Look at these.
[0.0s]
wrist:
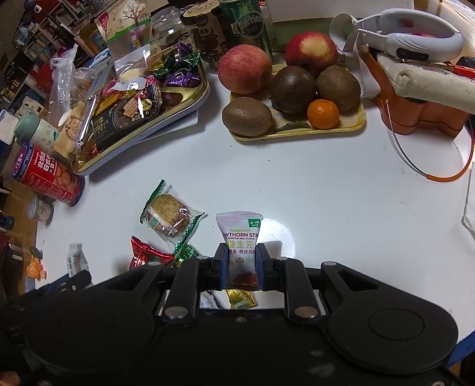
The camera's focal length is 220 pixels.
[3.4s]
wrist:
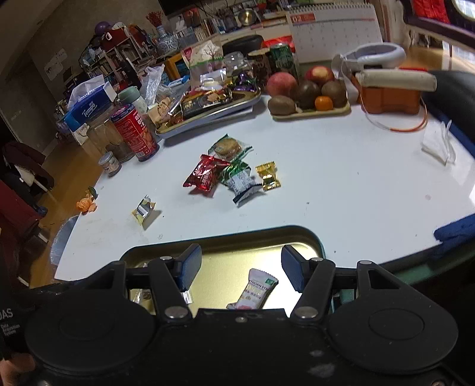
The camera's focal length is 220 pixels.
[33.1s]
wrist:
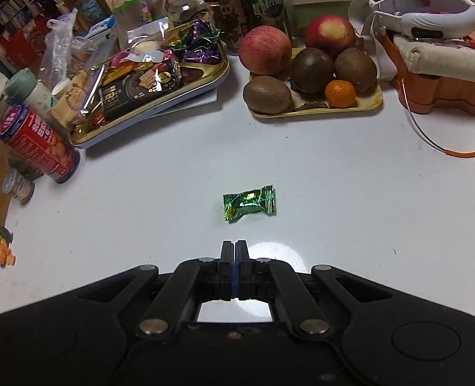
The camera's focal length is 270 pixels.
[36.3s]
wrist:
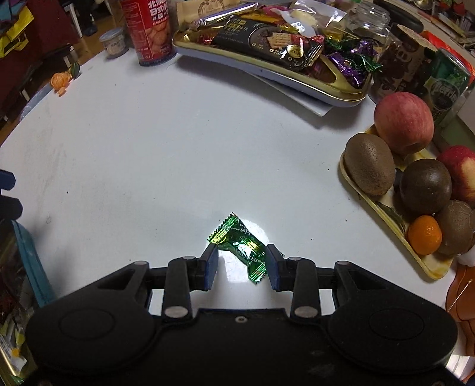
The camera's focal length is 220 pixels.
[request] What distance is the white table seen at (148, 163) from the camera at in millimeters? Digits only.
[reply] 226
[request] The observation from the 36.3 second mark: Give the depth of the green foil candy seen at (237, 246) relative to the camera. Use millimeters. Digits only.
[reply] 182
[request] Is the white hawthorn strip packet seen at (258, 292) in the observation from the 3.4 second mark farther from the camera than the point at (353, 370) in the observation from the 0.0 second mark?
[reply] yep
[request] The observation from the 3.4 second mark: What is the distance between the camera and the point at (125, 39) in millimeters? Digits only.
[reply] 2005
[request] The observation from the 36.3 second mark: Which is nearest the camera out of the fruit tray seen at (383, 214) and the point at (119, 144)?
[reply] fruit tray seen at (383, 214)
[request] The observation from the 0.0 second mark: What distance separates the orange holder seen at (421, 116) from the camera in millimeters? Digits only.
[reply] 202
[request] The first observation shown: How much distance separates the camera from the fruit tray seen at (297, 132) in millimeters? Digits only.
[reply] 259
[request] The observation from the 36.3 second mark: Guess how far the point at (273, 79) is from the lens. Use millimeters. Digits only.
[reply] 244
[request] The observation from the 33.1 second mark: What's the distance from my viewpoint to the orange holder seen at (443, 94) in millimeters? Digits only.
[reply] 269
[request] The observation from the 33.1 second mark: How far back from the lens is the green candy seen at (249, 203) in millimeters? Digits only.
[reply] 298
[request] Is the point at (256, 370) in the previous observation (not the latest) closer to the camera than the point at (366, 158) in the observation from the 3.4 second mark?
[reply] yep
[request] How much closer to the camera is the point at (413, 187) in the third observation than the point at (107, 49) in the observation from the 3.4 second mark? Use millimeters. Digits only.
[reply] 1784
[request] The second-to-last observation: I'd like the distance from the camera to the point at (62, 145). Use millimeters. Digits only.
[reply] 406
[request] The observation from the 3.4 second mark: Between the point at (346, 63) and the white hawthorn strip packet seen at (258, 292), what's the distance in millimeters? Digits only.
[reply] 510
